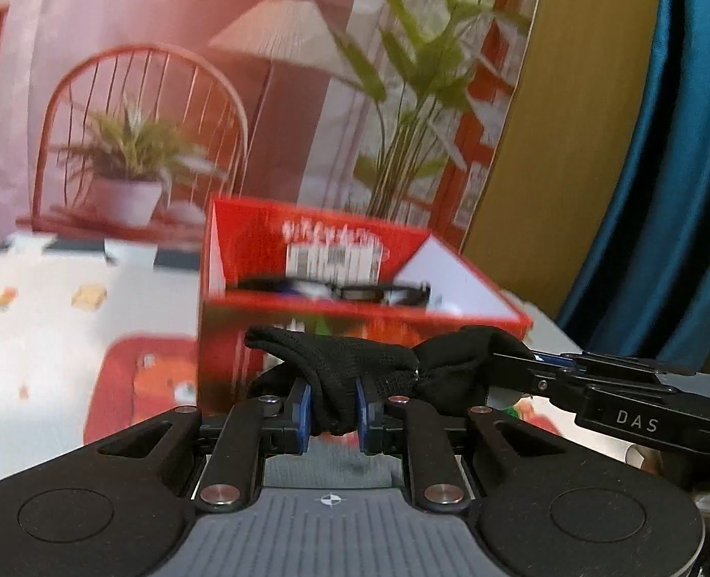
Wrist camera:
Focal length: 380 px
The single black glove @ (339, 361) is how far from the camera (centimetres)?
About 14.2 cm
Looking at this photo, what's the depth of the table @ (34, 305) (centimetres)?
About 31.4 cm
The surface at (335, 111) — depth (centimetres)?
About 62.0 cm
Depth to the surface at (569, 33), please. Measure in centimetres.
About 57.8 cm
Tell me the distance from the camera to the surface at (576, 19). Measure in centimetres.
About 55.4 cm
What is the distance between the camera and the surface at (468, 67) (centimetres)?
About 62.8 cm
